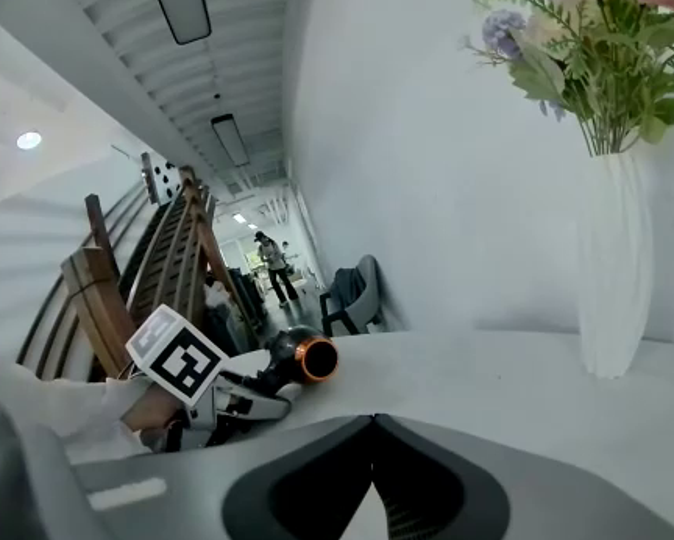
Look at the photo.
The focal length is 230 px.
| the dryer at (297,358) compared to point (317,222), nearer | dryer at (297,358) |
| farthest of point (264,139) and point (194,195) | point (264,139) |
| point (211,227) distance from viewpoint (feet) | 10 |
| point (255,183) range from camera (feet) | 13 |
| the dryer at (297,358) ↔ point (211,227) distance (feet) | 10 |
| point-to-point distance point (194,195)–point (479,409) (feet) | 11 |
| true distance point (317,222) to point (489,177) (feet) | 8 |
